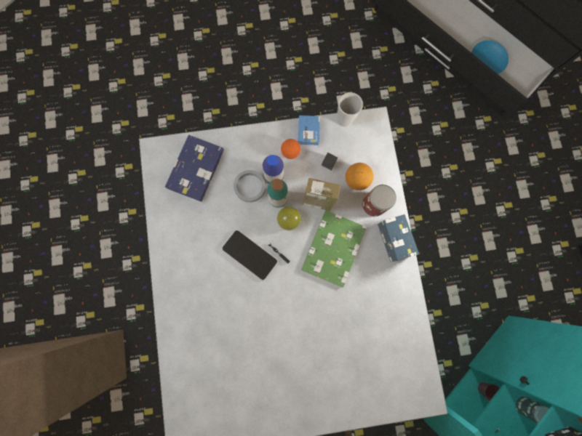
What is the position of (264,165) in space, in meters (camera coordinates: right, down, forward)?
(-0.073, -0.146, 1.064)

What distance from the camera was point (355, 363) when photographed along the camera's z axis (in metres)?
1.088

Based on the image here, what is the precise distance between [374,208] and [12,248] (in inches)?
68.38

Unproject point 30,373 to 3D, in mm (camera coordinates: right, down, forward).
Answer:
(-754, 449, 1111)

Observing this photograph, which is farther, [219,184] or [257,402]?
[219,184]

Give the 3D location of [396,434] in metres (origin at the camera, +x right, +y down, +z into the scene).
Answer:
(0.472, 0.972, 1.726)

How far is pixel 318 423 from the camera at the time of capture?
1060 millimetres

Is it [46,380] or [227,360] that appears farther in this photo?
[46,380]

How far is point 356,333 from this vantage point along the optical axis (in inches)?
43.37

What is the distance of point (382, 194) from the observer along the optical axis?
1058 mm

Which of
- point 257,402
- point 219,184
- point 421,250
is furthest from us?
point 421,250

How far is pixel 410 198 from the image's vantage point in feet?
6.259

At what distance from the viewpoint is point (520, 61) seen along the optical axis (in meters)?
1.706

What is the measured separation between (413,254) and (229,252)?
0.523m

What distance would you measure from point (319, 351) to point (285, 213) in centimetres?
40.4

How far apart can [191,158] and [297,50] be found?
1.174m

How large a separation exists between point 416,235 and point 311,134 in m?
0.959

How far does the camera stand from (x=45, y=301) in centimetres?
178.9

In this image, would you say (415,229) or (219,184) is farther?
(415,229)

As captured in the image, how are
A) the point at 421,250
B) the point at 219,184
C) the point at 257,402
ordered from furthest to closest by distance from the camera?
the point at 421,250
the point at 219,184
the point at 257,402

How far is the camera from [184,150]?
1.153m

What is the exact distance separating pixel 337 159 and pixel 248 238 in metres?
0.358

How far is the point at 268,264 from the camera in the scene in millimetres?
1121
